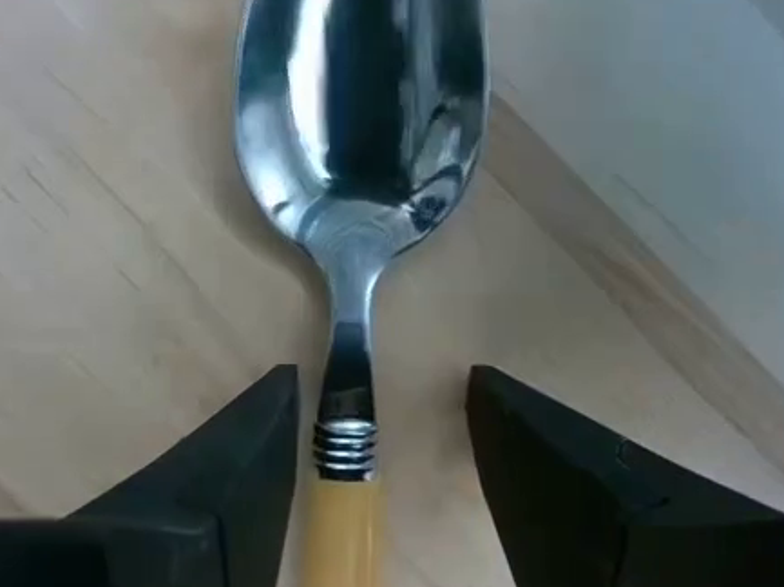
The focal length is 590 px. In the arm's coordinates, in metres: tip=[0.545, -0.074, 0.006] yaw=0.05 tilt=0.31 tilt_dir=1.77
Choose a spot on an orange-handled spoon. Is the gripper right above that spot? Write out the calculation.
Orange-handled spoon: pixel (359, 174)
Where the gripper would land: (396, 395)
Gap right in the image ≈ -0.007 m
Gap up in the image ≈ 0.039 m
Image right, in the arm's axes = (cos(yaw), sin(yaw)) = (cos(0.05), sin(0.05)) = (0.999, 0.050)
Image up, in the arm's axes = (-sin(yaw), cos(yaw)) = (-0.050, 0.999)
Move = gap right × image right + gap up × image up = -0.007 × (0.999, 0.050) + 0.039 × (-0.050, 0.999) = (-0.009, 0.039) m
Goal = tip + move = (0.545, -0.074) + (-0.009, 0.039) = (0.536, -0.035) m
Distance to move = √((-0.009)² + 0.039²) = 0.040 m
Lined up (within 0.02 m)? 0.040 ≥ 0.02, so no
